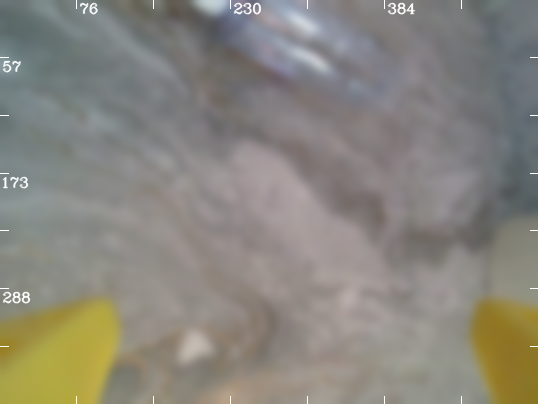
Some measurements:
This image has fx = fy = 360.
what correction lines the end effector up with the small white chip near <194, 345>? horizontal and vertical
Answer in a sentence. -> To line the gripper up with the small white chip near <194, 345>, it should move 5.5 centimetres to the left and 9.7 centimetres down.
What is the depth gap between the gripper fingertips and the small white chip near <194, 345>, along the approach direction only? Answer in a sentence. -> Measured along the approach axis, the fingertips are short of the small white chip near <194, 345> by 7.3 centimetres.
